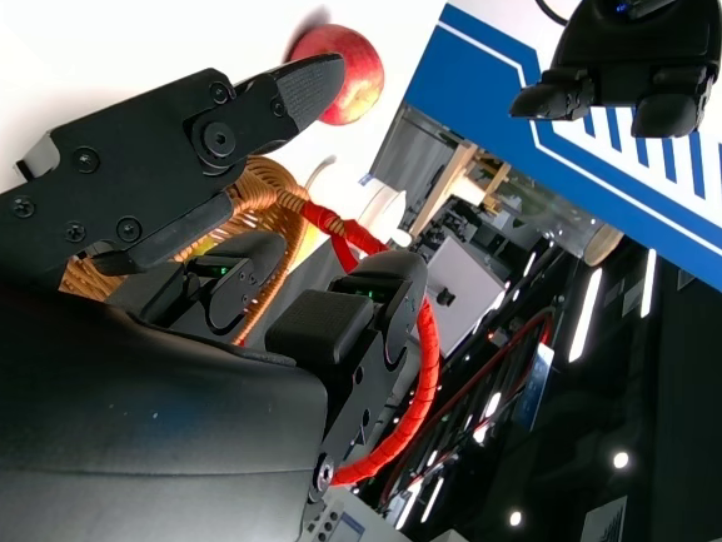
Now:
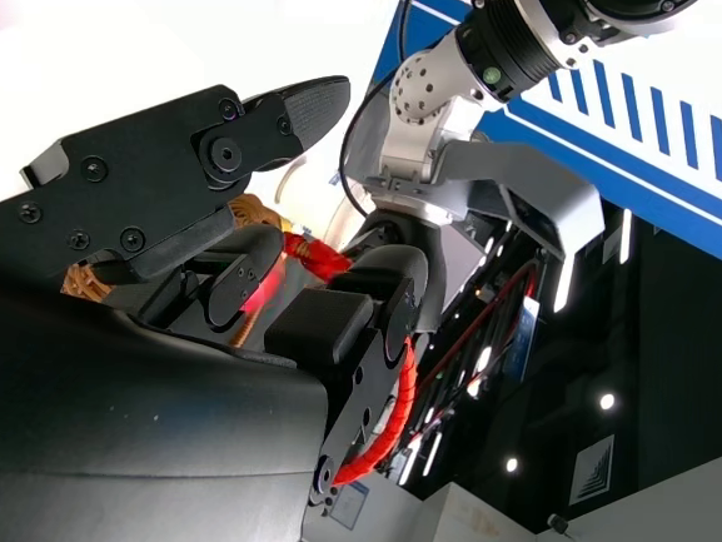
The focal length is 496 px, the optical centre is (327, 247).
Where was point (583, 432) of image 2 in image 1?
[594, 491]
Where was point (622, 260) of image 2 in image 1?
[643, 314]
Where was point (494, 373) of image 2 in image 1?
[503, 420]
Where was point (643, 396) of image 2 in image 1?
[660, 457]
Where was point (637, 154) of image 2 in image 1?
[670, 195]
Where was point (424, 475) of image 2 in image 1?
[422, 521]
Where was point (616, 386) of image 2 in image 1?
[631, 444]
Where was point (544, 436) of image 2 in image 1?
[552, 491]
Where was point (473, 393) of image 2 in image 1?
[479, 439]
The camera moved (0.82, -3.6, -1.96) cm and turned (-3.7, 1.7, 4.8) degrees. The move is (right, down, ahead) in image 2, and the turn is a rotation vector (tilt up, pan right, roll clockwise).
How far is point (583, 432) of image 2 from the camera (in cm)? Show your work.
Match in image 1: (594, 491)
Lens distortion: small
Corrected for the turn = (594, 491) rotated by (3.7, -1.7, -4.8) degrees = (586, 428)
Shift in y = 428 - 432 = -4 px, too small to triangulate
Depth ≈ 356.9 cm
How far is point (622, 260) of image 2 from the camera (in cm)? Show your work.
Match in image 1: (643, 314)
Lens distortion: small
Corrected for the turn = (643, 314) rotated by (3.7, -1.7, -4.8) degrees = (624, 255)
Shift in y = 255 - 260 = -5 px, too small to triangulate
Depth ≈ 426.9 cm
